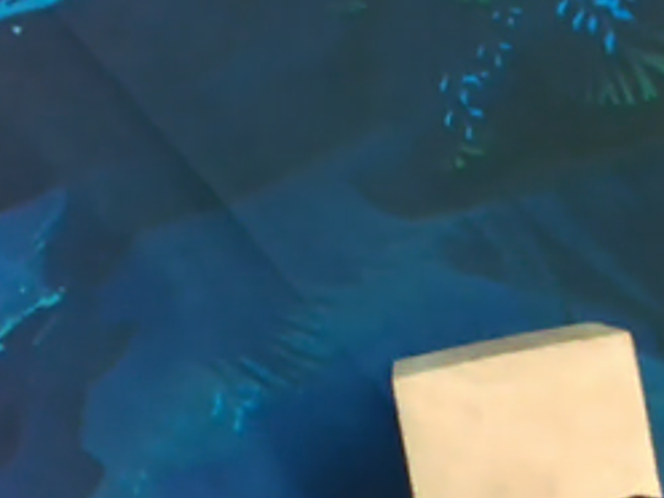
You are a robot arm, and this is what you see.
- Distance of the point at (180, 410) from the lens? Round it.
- 35 centimeters from the camera.
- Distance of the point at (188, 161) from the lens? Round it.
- 35 centimeters from the camera.
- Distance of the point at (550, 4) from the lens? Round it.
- 35 centimeters from the camera.
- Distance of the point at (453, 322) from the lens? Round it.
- 35 centimeters from the camera.
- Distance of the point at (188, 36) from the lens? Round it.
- 36 centimeters from the camera.
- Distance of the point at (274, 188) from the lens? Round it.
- 35 centimeters from the camera.
